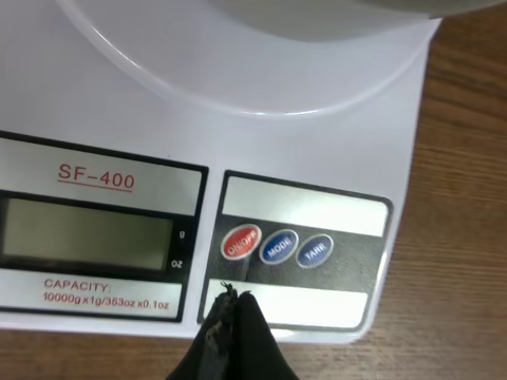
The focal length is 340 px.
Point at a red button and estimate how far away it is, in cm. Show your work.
Location: (243, 238)
Endpoints: (225, 257), (256, 226)
Size in pixels = √((256 - 225)² + (257 - 226)²) = 44 px
True size ≈ 1.6 cm
Distance from the camera = focal length · true size / size in pixels = 340 · 1.6 / 44 = 12.4 cm
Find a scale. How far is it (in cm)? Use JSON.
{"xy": [184, 141], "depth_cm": 11.3}
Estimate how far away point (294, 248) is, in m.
0.127
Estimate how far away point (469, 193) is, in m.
0.171
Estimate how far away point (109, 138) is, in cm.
10.8
